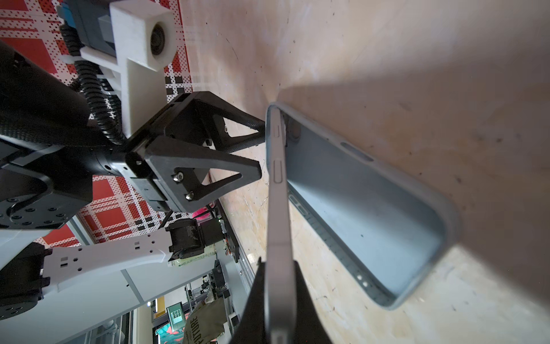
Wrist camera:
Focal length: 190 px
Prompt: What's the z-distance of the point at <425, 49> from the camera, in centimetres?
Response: Roughly 7.1 centimetres

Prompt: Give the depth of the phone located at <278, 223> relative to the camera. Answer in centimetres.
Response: Roughly 7.1 centimetres

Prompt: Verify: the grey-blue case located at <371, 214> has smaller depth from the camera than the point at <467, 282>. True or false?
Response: False

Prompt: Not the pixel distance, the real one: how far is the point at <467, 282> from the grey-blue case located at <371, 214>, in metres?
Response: Roughly 0.042 metres

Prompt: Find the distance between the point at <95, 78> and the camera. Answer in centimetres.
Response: Roughly 13.7 centimetres

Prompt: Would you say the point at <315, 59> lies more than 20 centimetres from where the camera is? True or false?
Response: False

